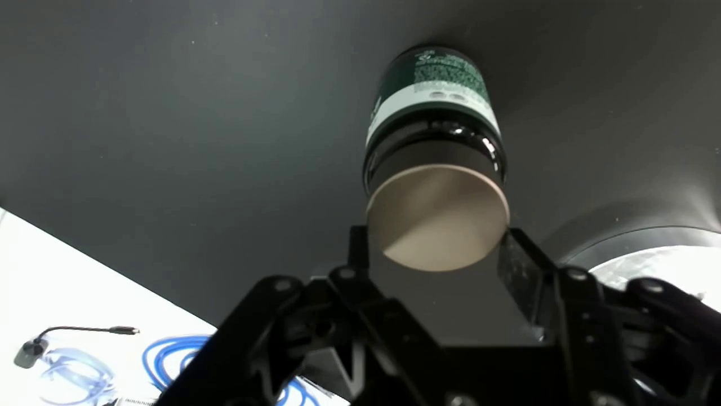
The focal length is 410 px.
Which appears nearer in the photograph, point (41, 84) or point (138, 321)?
point (41, 84)

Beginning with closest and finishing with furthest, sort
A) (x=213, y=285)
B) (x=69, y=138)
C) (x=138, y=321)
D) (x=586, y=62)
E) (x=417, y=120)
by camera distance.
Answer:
1. (x=417, y=120)
2. (x=586, y=62)
3. (x=69, y=138)
4. (x=213, y=285)
5. (x=138, y=321)

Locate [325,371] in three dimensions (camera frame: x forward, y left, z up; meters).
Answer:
(0.478, 0.044, -0.192)

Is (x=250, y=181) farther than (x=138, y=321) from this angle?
No

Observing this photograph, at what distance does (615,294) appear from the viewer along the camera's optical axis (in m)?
0.124

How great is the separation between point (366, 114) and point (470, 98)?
0.094m

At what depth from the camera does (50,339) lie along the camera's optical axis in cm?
52.8

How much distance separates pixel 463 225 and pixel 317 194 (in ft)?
0.549

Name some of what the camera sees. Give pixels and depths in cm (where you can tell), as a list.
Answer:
- label [448, 73]: 19.6 cm
- white band [406, 98]
- brownish cap [440, 220]: 15.8 cm

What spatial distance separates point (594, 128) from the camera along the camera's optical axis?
0.821 feet

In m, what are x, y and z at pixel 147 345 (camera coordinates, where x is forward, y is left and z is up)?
(0.518, 0.270, -0.176)

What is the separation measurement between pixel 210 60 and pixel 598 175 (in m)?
0.256

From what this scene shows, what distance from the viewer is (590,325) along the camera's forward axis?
0.305 feet

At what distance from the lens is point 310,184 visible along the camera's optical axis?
0.303 m

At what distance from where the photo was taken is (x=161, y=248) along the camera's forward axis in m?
0.371

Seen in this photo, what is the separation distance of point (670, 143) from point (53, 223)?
18.74 inches

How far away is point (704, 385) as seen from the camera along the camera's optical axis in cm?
9.8

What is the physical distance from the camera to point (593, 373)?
76 millimetres
